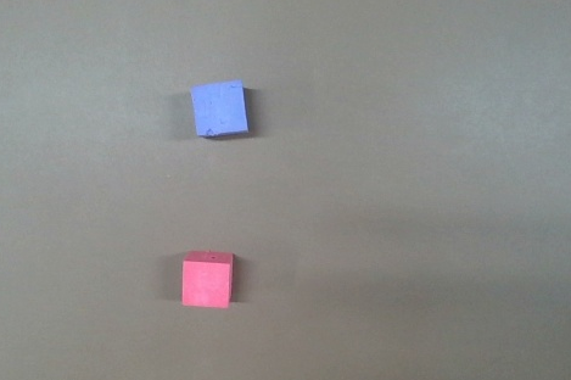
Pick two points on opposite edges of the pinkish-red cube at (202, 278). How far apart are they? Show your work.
Physical size ~ 6.2 cm
Edge pixels: (183, 277), (232, 280)
Size in pixels = sqrt((232 - 183)**2 + (280 - 277)**2) = 49 px
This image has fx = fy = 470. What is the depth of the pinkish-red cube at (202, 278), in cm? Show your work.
Distance from the camera = focal length * physical size / size in pixels = 470 * 6.2 / 49 = 59.5 cm
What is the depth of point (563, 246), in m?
0.638
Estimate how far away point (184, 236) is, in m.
0.653
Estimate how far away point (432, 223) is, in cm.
63.8
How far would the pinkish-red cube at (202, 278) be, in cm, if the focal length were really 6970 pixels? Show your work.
Distance from the camera = focal length * physical size / size in pixels = 6970 * 6.2 / 49 = 881.9 cm
